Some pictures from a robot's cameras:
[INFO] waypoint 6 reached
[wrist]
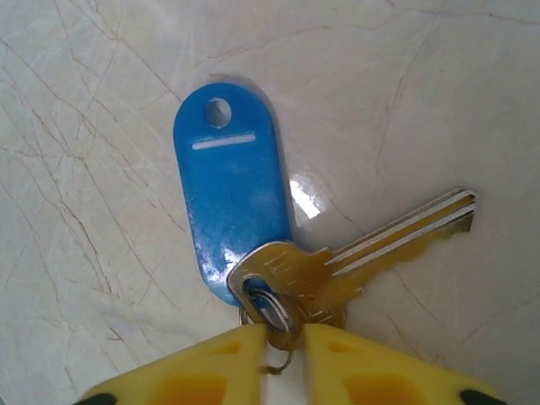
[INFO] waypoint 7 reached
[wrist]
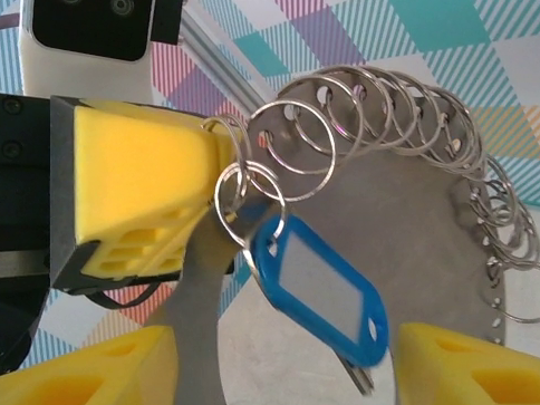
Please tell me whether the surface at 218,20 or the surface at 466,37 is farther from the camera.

The surface at 218,20.

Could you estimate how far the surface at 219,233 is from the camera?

4.4 in.

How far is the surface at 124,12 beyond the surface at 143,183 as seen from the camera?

2.4 in.

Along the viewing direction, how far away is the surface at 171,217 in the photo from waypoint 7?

4.1 in.

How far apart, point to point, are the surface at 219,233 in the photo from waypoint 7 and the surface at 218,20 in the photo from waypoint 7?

26.7 in.

